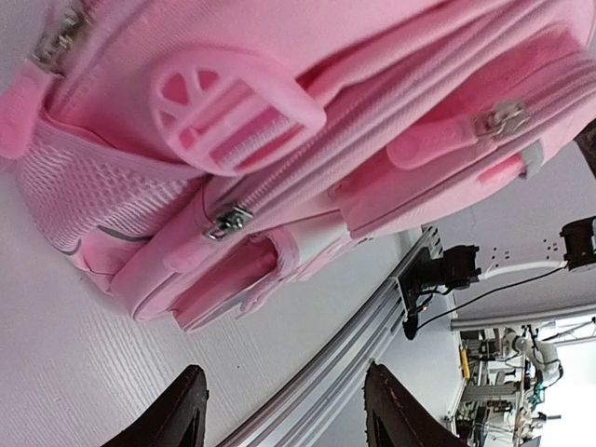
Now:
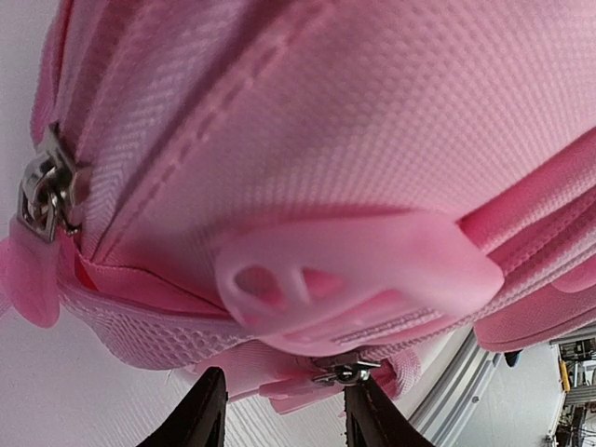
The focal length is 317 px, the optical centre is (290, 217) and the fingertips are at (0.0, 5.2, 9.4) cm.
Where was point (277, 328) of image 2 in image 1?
[180, 121]
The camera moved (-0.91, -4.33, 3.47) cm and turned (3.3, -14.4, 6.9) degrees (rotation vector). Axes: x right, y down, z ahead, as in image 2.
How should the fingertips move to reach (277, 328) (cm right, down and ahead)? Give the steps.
Same point in image 1: (180, 121)
Lens distortion: small
Without the rotation = (180, 121) rotated by (-3.3, 14.4, -6.9) degrees = (256, 154)
Parallax in y = 154 − 328 = -174 px
Pixels from centre = 154 − 217 = -63 px
Depth = (focal length × move down − pixels from centre × move ahead) ÷ parallax = (317 × (-4.33) − (-63) × 3.47) ÷ (-174) = (-1372.61 − (-218.61)) ÷ (-174) = -1154 ÷ (-174) = 6.6 cm
Right of the camera = (x − centre x) × depth ÷ focal length = (277 − 290) × 6.6 ÷ 317 = -0.3 cm
Down from the camera = (y − centre y) × depth ÷ focal length = (328 − 217) × 6.6 ÷ 317 = 2.3 cm
Offset = (right, down, depth) − fingertips = (-0.3, 2.3, 6.6) − (0.0, 5.2, 9.4) = (-0.3, -2.9, -2.8) cm
If I closed now, would that point be between the fingertips? no
